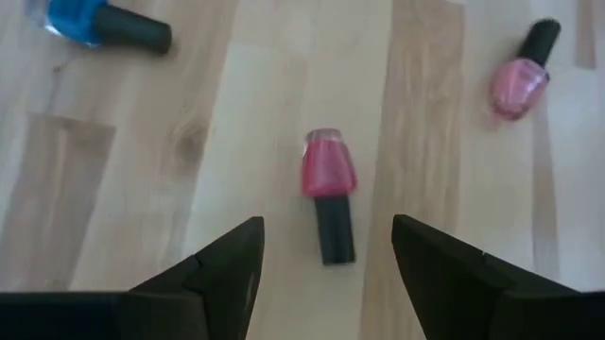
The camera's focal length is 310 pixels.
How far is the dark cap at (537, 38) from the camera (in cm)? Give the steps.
Real size ≈ 1.5 cm
Endpoints: (528, 34), (553, 45)
Size in the image = sqrt((553 - 528)^2 + (45 - 34)^2) = 27 px
Depth = focal length * real size / size in the image = 310 * 1.5 / 27 = 17.2 cm
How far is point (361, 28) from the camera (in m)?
0.189
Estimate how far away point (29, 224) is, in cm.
14.1
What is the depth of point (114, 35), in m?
0.151
